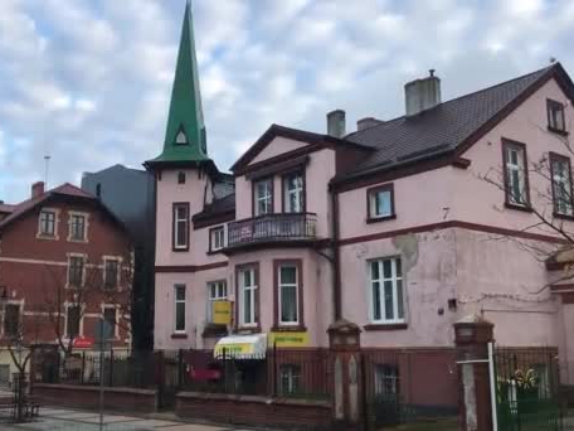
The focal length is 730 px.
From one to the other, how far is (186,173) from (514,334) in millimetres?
18629

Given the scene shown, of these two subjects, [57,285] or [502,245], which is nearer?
[502,245]

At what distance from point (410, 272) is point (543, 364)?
4.86 meters

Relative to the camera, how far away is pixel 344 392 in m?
17.3

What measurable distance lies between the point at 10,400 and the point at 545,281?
60.4ft

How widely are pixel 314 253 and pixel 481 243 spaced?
6166 mm

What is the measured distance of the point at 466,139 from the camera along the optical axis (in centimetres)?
2307

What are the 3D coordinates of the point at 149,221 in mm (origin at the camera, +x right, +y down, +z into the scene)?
(-9830, 404, 52032)

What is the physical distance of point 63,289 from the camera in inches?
1883

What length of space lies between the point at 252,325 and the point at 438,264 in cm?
825

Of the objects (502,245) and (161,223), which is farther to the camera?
(161,223)

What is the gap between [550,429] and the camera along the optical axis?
16.2 m

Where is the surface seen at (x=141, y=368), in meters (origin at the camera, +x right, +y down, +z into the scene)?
(-5.20, 5.47, 26.07)

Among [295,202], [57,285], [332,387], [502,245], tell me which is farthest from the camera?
[57,285]

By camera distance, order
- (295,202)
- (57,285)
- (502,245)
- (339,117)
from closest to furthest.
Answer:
(502,245), (295,202), (339,117), (57,285)

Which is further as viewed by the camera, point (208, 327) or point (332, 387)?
point (208, 327)

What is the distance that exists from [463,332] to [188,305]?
22603 mm

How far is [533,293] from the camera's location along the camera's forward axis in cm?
2421

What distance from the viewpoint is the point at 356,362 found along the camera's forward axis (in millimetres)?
17493

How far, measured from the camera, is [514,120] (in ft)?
83.1

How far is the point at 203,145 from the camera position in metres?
37.8

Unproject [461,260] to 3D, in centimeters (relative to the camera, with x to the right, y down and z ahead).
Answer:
(521, 134, 2223)

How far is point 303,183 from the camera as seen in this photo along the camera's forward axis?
2746 centimetres
